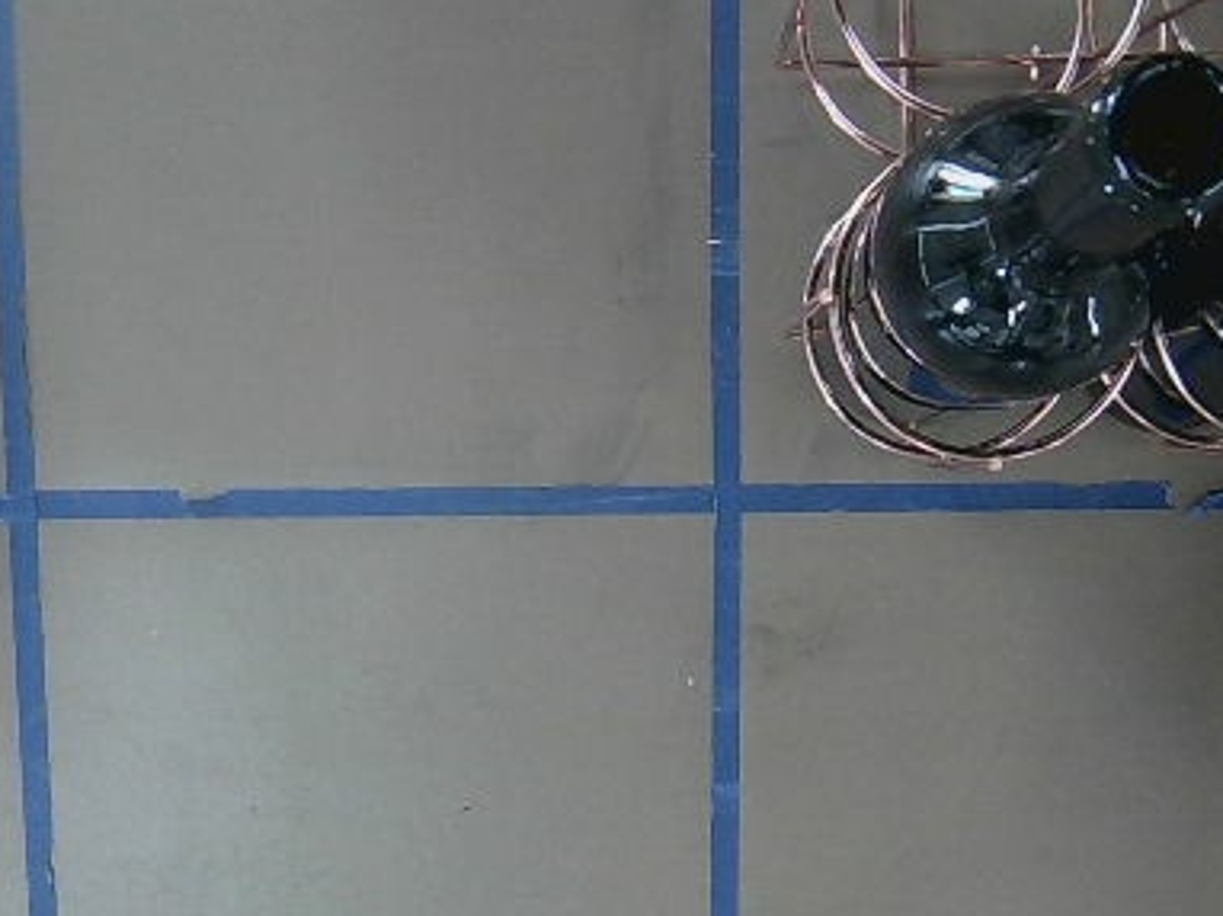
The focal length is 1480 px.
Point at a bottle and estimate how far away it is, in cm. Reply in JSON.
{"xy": [1016, 225], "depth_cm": 32.4}
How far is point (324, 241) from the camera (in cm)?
50.2
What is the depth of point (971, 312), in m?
0.343
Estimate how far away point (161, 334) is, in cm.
50.5
